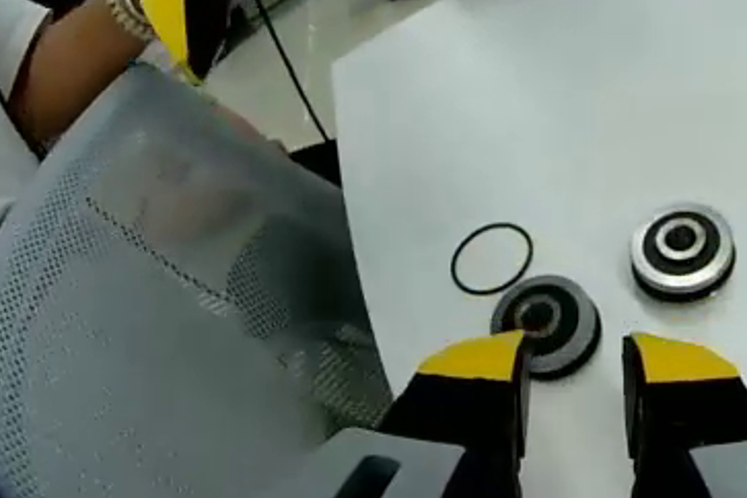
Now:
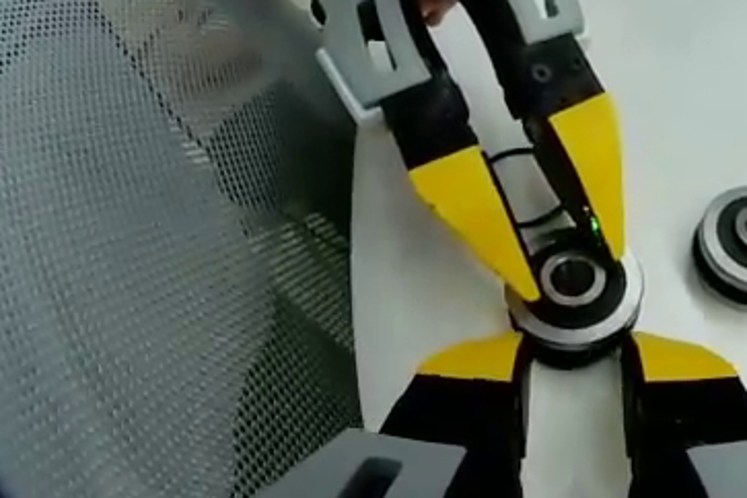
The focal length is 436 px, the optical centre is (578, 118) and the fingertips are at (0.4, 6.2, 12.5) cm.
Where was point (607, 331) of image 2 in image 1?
[576, 351]
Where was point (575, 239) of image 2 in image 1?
[535, 287]
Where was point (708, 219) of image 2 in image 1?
[635, 243]
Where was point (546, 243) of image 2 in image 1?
[514, 295]
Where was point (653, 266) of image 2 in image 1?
[603, 291]
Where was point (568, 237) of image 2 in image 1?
[530, 286]
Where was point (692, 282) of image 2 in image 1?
[639, 295]
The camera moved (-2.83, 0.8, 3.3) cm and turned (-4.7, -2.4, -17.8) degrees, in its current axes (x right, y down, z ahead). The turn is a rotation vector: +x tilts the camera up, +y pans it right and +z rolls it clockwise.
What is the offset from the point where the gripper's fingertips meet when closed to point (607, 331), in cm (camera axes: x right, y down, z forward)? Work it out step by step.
In image 1: (576, 351)
Lens distortion: too large to triangulate
Estimated depth ~ 11.1 cm
Right of the camera ~ 0.8 cm
Down from the camera ~ 5.9 cm
Offset = (right, down, depth) - fingertips = (0.8, 5.9, 11.1) - (0.4, 6.2, 12.5) = (0.4, -0.3, -1.4) cm
Would the fingertips close on that exact spot? yes
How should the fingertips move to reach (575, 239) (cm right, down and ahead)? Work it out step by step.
In image 1: (535, 287)
Lens distortion: too large to triangulate
Estimated depth ~ 13.2 cm
Right of the camera = (x - centre x) * depth / focal length = (575 - 578) * 13.2 / 436 = -0.1 cm
Down from the camera = (y - centre y) * depth / focal length = (239 - 118) * 13.2 / 436 = 3.7 cm
Offset = (right, down, depth) - fingertips = (-0.1, 3.7, 13.2) - (0.4, 6.2, 12.5) = (-0.5, -2.5, 0.7) cm
Would the fingertips close on that exact spot? no
